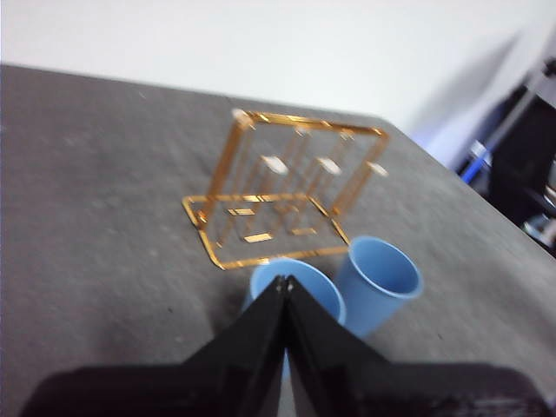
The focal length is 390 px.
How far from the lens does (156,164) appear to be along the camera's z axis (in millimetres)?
581

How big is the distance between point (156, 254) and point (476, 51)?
3.873 ft

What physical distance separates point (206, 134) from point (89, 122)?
7.47 inches

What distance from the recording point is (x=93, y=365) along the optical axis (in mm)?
332

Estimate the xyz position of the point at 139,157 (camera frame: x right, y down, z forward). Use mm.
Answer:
(-211, -75, 576)

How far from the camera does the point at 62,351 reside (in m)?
0.330

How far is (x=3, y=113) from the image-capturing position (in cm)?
53.4

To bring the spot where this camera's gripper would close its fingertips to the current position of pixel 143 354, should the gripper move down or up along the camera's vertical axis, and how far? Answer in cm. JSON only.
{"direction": "down", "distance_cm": 10.3}

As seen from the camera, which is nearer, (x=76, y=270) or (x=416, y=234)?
(x=76, y=270)

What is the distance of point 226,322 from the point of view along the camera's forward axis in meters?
0.413

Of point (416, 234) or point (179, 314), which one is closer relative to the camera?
point (179, 314)

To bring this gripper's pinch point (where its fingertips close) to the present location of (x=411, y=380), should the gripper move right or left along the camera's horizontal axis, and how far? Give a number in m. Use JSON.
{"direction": "right", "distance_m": 0.018}

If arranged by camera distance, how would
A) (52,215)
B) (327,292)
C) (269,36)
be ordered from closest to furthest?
1. (327,292)
2. (52,215)
3. (269,36)

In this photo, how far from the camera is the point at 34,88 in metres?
0.610

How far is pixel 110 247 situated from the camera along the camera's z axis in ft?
1.416

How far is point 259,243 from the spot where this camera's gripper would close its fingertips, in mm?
400

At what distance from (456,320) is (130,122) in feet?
1.913

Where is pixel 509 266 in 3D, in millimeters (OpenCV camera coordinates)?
(431, 109, 761)

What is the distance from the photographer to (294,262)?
35.8 cm

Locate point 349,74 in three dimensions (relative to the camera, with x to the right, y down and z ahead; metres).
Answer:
(0.169, -0.351, 1.026)

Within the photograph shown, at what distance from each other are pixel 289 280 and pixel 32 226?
390 mm

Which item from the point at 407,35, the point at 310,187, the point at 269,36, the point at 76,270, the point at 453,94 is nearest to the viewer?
the point at 76,270

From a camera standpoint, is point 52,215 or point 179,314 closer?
point 179,314

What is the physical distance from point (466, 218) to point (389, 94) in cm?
47.3

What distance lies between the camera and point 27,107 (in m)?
0.565

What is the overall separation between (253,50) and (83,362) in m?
0.700

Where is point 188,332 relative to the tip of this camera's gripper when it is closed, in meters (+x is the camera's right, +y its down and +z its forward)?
(-0.094, 0.094, 0.256)
